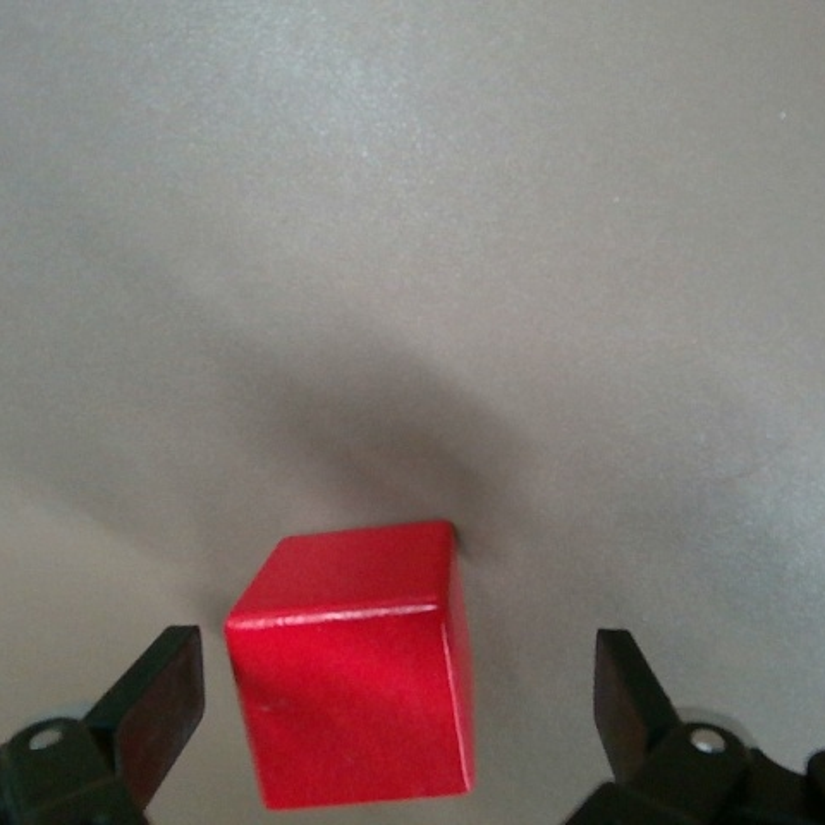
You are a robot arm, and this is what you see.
To bring the fingertips to the red block, the gripper must move 1.0 centimeters to the left, 2.0 centimeters up and 2.4 centimeters back.
